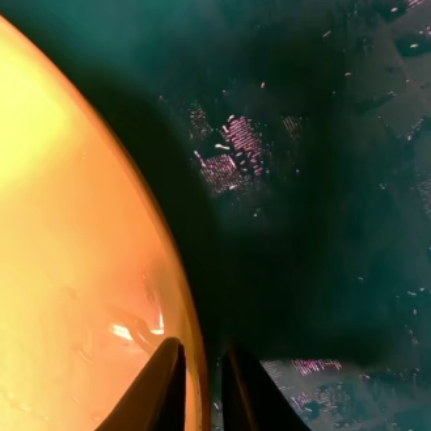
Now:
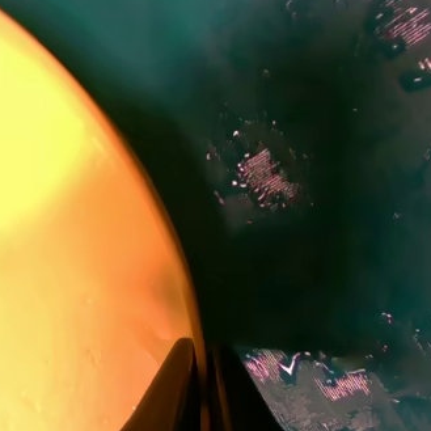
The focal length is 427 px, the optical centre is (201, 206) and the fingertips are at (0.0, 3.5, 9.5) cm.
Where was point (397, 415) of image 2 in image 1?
[367, 391]
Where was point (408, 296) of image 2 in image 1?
[387, 271]
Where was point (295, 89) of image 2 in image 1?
[288, 49]
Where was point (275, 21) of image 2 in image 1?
out of view
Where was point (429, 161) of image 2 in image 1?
[420, 132]
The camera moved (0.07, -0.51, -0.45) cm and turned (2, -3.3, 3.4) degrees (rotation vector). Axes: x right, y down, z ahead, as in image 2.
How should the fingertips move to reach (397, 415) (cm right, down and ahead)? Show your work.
In image 1: (367, 391)
Lens distortion: small, but the shift is too small to rely on once the turn is undone
Depth ~ 9.7 cm
Right of the camera = (x - centre x) * depth / focal length = (397 - 201) * 9.7 / 427 = 4.5 cm
Down from the camera = (y - centre y) * depth / focal length = (415 - 206) * 9.7 / 427 = 4.7 cm
From the fingertips = (right, down, depth) - fingertips = (4.5, 4.7, 9.7) - (0.0, 3.5, 9.5) = (4.5, 1.2, 0.2) cm
Between the fingers? maybe
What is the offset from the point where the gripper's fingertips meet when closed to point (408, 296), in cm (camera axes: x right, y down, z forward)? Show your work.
In image 1: (387, 271)
Lens distortion: small
Without the rotation = (387, 271) rotated by (-2, 3.3, -3.4) degrees = (422, 276)
Parallax in y = 276 - 296 = -20 px
Pixels from centre = 276 - 206 = 70 px
Depth = (focal length * move down - pixels from centre * move ahead) / parallax = (427 * (-0.51) - 70 * (-0.45)) / (-20) = (-217.77 - (-31.5)) / (-20) = -186.27 / (-20) = 9.3 cm
Right of the camera = (x - centre x) * depth / focal length = (408 - 201) * 9.3 / 427 = 4.5 cm
Down from the camera = (y - centre y) * depth / focal length = (296 - 206) * 9.3 / 427 = 2.0 cm
From the fingertips = (right, down, depth) - fingertips = (4.5, 2.0, 9.3) - (0.0, 3.5, 9.5) = (4.5, -1.5, -0.2) cm
Between the fingers? maybe
